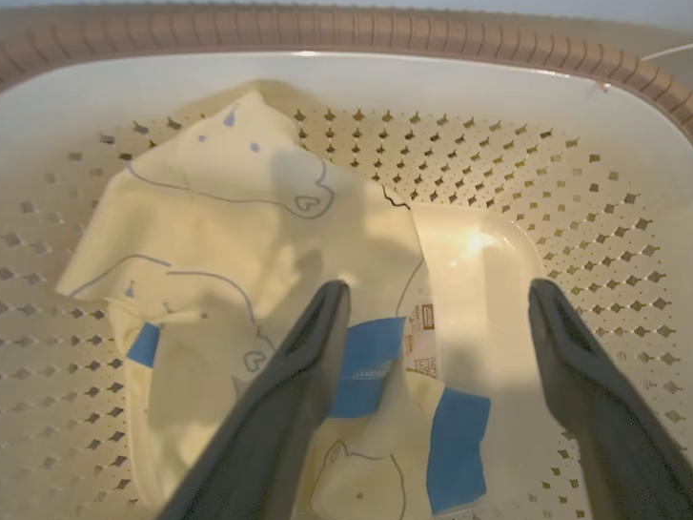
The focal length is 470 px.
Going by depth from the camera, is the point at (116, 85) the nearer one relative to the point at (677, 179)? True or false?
False.
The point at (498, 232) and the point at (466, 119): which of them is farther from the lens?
The point at (498, 232).
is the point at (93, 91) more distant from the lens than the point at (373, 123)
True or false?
False.
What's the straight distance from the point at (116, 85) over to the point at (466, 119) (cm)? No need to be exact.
14 centimetres.
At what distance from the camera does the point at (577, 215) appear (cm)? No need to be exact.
20 centimetres.
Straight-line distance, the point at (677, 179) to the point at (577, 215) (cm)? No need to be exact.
5 centimetres.
